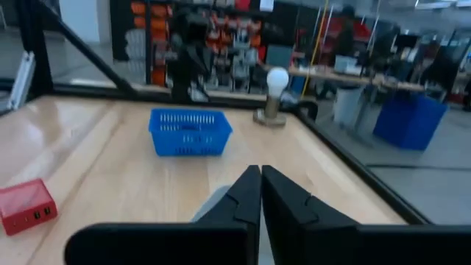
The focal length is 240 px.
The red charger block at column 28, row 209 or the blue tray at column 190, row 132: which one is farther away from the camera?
blue tray

